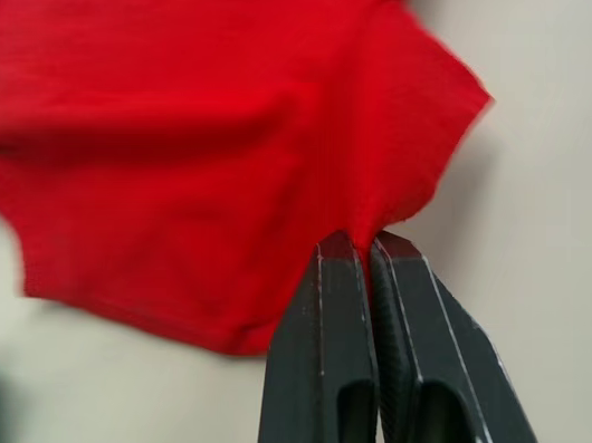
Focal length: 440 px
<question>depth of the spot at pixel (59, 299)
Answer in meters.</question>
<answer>~0.186 meters</answer>
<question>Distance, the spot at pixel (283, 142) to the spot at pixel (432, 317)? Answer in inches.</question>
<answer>~4.6 inches</answer>
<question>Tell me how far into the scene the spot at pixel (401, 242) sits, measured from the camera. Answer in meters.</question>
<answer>~0.081 meters</answer>
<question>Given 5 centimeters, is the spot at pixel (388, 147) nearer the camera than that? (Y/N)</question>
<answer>N</answer>
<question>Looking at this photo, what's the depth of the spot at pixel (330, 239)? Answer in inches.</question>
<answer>~3.3 inches</answer>
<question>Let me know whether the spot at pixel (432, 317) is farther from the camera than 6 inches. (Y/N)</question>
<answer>N</answer>
